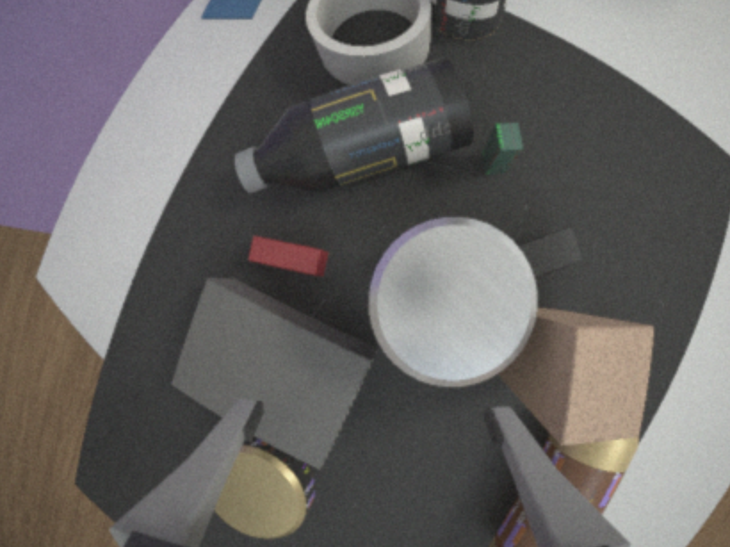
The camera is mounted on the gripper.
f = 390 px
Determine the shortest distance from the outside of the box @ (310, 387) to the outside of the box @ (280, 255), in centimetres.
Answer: 2.0
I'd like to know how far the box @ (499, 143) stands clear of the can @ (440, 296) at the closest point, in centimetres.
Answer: 5.6
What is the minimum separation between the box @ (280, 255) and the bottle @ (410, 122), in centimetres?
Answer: 3.0
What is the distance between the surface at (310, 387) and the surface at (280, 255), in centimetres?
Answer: 9.0
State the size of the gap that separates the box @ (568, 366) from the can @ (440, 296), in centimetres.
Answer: 0.9
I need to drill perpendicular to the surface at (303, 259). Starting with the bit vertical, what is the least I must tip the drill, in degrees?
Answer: 0
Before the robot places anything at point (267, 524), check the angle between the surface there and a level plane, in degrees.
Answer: 0
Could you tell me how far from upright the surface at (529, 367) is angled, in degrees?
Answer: 0
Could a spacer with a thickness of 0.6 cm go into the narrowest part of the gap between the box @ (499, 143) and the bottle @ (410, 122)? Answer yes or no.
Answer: yes
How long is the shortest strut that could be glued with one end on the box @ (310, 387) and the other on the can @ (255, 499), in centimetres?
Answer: 1.5
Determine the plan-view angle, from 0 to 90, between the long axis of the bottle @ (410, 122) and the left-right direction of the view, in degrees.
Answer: 17
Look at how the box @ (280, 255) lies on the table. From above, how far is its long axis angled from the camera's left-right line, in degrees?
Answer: 12
